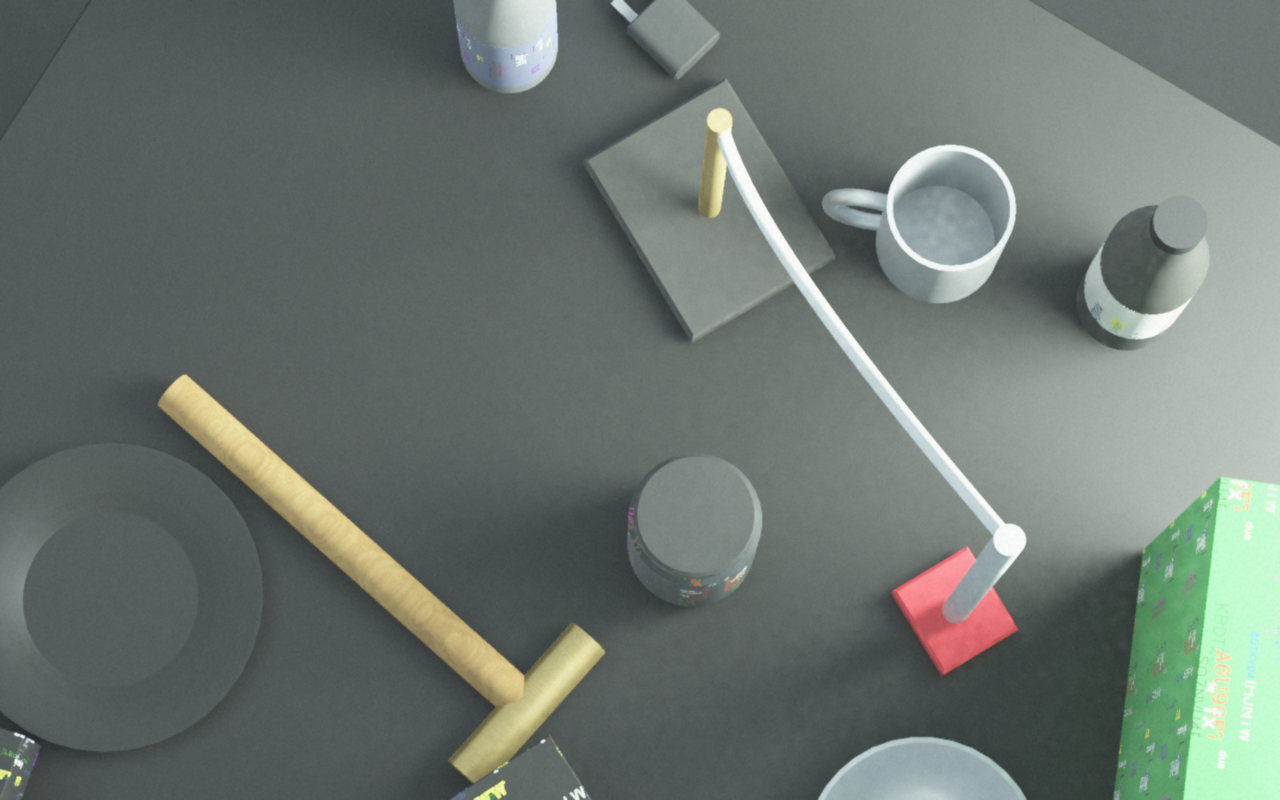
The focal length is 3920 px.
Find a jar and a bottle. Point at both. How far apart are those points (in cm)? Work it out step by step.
Jar: pixel (693, 529), depth: about 222.9 cm
Bottle: pixel (1145, 274), depth: about 221.7 cm
Gap across the image: about 29.4 cm
Depth gap = 222.9 - 221.7 = 1.2 cm
Total distance = sqrt(gap across the image^2 + depth gap^2) = sqrt(29.4^2 + 1.2^2) = 29.4 cm
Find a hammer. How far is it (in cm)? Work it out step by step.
Position in the image: (396, 589)
Opposite edges: (169, 387), (543, 720)
Apparent size = sqrt((543 - 169)^2 + (720 - 387)^2) = 501 px
Real size: about 30.0 cm
Distance from the camera = focal length * real size / apparent size = 3920 * 30.0 / 501 = 234.7 cm
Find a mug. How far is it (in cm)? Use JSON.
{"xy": [936, 222], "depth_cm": 238.7}
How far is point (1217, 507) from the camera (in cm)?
206.1
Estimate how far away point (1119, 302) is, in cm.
226.5
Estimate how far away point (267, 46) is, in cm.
240.6
